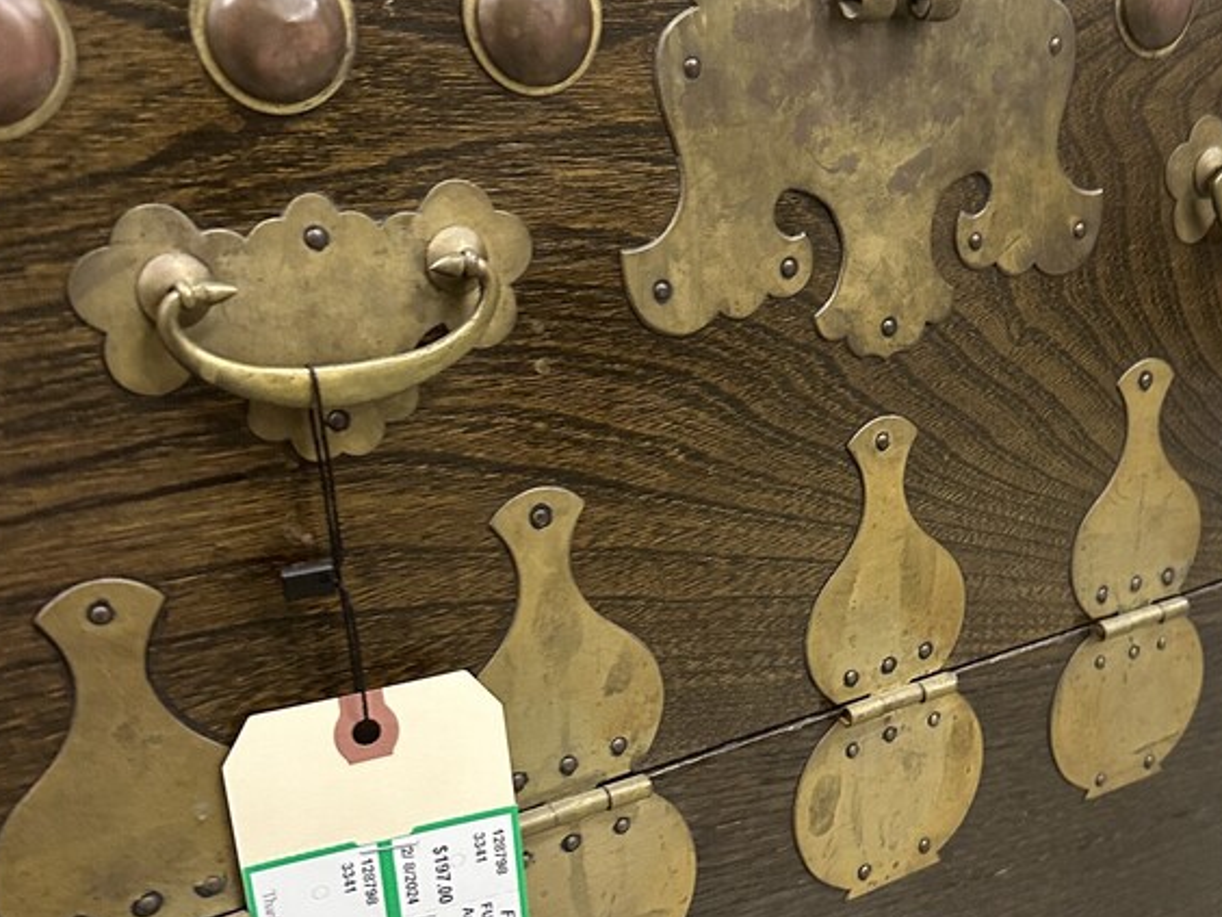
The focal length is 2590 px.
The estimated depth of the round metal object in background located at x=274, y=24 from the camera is 62.2cm.
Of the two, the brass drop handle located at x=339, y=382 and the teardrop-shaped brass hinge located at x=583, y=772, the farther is the teardrop-shaped brass hinge.
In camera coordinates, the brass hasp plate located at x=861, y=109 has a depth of 72.8cm.
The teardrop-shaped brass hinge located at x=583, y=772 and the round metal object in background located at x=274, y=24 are 23.0cm apart.
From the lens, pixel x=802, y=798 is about 79.3cm away.
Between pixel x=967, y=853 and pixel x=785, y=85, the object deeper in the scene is pixel x=967, y=853.
